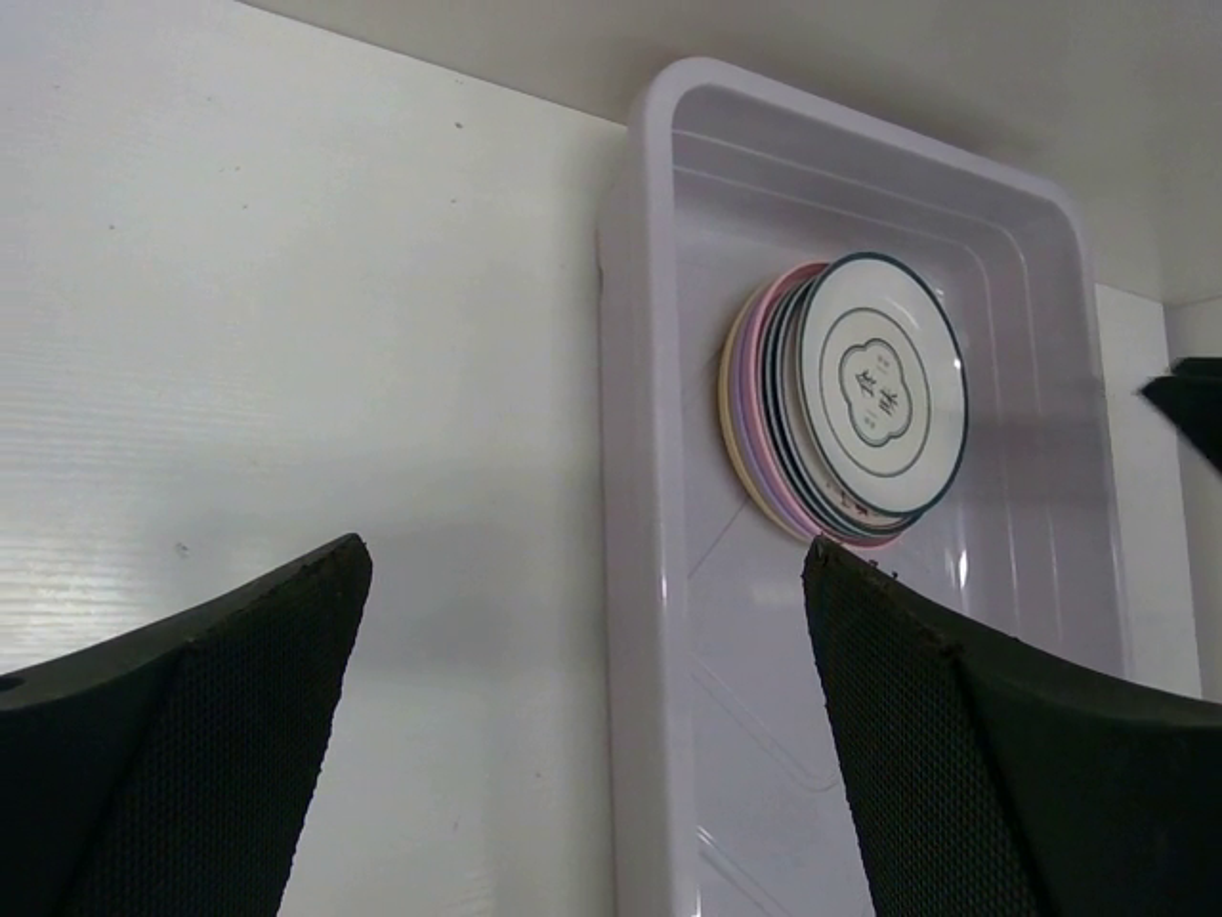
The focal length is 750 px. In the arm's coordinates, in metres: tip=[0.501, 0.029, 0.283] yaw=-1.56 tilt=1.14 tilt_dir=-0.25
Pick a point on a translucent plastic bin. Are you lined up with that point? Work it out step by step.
Translucent plastic bin: pixel (753, 176)
Spot straight below the gripper: (344, 583)
Gap right in the picture ~ 0.218 m
Gap up in the picture ~ 0.258 m
Picture right, in the arm's axes = (cos(yaw), sin(yaw)) = (cos(-1.56), sin(-1.56)) = (0.011, -1.000)
Picture up, in the arm's axes = (-sin(yaw), cos(yaw)) = (1.000, 0.011)
Move = gap right * picture right + gap up * picture up = 0.218 * (0.011, -1.000) + 0.258 * (1.000, 0.011) = (0.260, -0.215) m
Goal = tip + move = (0.501, 0.029) + (0.260, -0.215) = (0.761, -0.186) m
Length of the move = sqrt(0.260**2 + (-0.215)**2) = 0.337 m
Lined up (within 0.02 m)? 0.337 >= 0.02, so no
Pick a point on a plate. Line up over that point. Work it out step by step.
Plate: pixel (881, 367)
Spot straight below the gripper: (344, 583)
Gap right in the picture ~ 0.346 m
Gap up in the picture ~ 0.158 m
Picture right, in the arm's axes = (cos(yaw), sin(yaw)) = (cos(-1.56), sin(-1.56)) = (0.011, -1.000)
Picture up, in the arm's axes = (-sin(yaw), cos(yaw)) = (1.000, 0.011)
Move = gap right * picture right + gap up * picture up = 0.346 * (0.011, -1.000) + 0.158 * (1.000, 0.011) = (0.162, -0.344) m
Goal = tip + move = (0.501, 0.029) + (0.162, -0.344) = (0.663, -0.315) m
Length of the move = sqrt(0.162**2 + (-0.344)**2) = 0.380 m
Lined up already (within 0.02 m)? 0.380 >= 0.02, so no
